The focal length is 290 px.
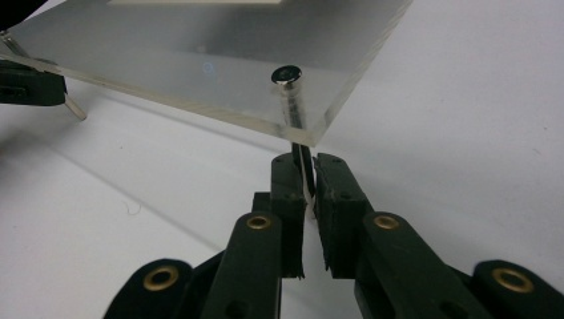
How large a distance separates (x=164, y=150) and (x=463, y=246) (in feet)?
0.53

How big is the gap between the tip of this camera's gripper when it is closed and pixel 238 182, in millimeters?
47

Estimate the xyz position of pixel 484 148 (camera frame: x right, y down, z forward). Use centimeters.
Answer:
(8.3, -0.4, 11.7)

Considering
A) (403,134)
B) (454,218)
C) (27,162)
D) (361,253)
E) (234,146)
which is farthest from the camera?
(27,162)

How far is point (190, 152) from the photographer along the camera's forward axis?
0.17m

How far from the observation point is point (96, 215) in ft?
0.55

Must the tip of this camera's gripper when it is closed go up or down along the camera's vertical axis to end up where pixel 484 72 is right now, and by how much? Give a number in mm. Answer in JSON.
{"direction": "up", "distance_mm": 47}

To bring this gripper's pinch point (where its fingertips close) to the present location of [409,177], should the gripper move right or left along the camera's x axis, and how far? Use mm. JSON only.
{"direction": "right", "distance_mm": 44}

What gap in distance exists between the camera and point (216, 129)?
0.17m

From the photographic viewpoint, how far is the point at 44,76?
198 mm

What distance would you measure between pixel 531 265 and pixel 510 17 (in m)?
0.12

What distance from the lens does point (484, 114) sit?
4.88 inches

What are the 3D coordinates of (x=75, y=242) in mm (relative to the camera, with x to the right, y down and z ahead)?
(-116, 47, 162)

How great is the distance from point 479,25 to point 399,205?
0.11 meters

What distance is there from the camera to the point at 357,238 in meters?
0.07

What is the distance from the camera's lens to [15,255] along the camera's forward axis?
172mm

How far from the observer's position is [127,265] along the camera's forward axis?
5.62 inches

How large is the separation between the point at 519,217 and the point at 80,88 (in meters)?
0.32

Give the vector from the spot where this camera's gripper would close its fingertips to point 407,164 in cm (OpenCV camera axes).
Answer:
(4.5, -0.4, 1.1)

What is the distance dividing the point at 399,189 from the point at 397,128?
0.103ft

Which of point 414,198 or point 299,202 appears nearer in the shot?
point 299,202

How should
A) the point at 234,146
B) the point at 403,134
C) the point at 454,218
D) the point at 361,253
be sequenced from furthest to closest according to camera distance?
1. the point at 234,146
2. the point at 403,134
3. the point at 454,218
4. the point at 361,253

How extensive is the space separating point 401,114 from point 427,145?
2.1 centimetres

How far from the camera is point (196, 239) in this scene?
138mm

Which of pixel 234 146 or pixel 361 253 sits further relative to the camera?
pixel 234 146

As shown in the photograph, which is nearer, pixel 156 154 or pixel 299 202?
pixel 299 202

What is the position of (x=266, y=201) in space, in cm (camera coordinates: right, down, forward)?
(-0.4, 1.2, 8.5)
